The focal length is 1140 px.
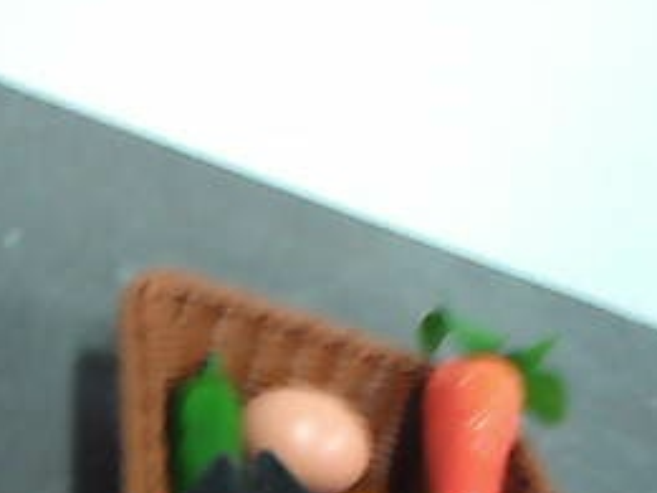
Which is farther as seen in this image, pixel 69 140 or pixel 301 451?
pixel 69 140

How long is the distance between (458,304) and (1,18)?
0.37 m

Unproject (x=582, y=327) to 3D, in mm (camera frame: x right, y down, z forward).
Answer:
(192, 61, 893)

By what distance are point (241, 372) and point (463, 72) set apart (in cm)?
37.5

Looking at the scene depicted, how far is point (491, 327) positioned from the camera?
2.649 feet

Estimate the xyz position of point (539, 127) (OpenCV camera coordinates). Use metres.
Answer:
(0.155, -0.088, 0.859)

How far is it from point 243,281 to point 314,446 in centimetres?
22.1

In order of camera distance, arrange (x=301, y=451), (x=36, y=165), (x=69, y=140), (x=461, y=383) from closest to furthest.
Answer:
1. (x=301, y=451)
2. (x=461, y=383)
3. (x=36, y=165)
4. (x=69, y=140)

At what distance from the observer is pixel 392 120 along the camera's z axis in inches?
32.90

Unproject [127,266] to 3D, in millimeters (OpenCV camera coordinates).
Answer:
(-113, 11, 638)

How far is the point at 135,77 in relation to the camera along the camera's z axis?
0.79 metres

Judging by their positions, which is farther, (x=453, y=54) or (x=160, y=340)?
(x=453, y=54)

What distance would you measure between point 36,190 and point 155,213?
8.0 cm

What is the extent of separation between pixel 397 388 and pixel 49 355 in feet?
0.54

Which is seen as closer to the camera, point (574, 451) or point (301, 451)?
point (301, 451)

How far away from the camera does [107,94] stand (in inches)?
31.10

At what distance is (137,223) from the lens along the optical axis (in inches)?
27.02

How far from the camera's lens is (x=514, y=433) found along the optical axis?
519mm

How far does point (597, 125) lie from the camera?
2.839ft

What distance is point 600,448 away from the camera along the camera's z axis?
2.368ft

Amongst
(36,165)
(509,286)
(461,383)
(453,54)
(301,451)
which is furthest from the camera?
(509,286)

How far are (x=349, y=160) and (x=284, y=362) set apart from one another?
0.34 meters

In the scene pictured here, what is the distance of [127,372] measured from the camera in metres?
0.43
